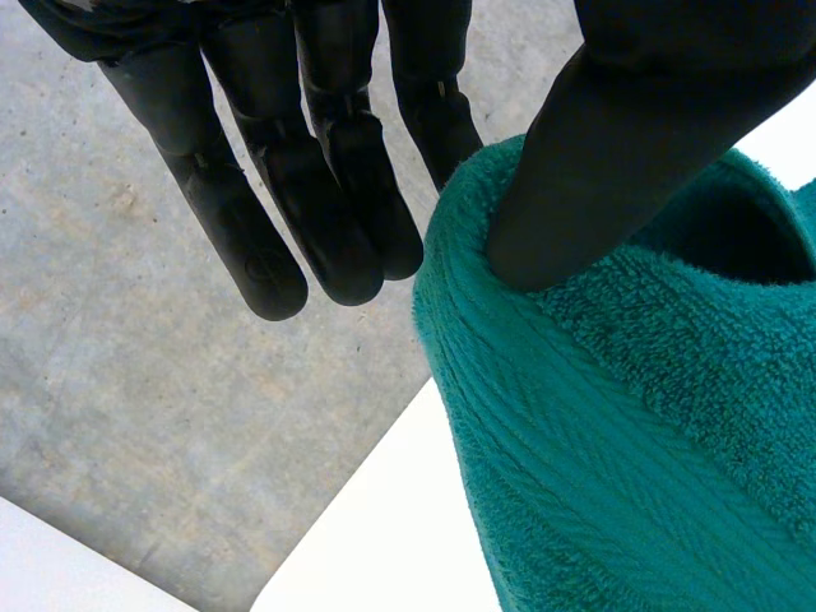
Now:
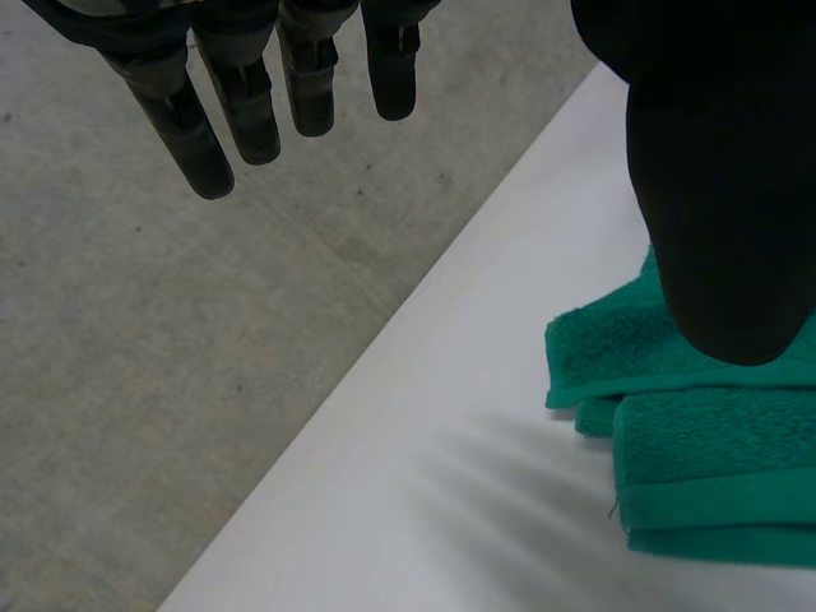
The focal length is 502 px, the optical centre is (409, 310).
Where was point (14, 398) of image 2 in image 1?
[151, 353]
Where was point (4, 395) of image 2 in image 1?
[143, 350]
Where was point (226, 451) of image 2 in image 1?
[346, 412]
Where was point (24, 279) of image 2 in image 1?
[157, 236]
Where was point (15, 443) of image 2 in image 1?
[154, 396]
